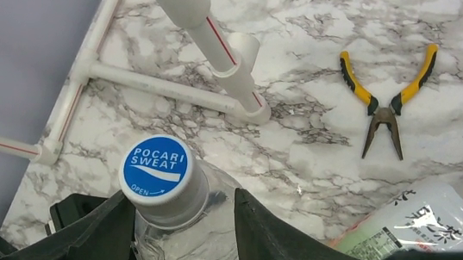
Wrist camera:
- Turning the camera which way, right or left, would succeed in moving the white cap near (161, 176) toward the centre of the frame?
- Left
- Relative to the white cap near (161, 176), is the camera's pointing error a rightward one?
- Yes
